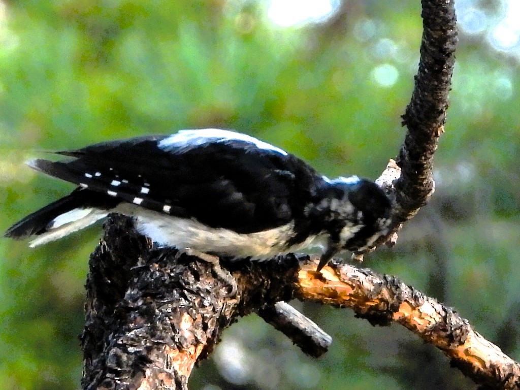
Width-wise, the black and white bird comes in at 5.7 cm.
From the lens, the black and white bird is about 42.7 cm away.
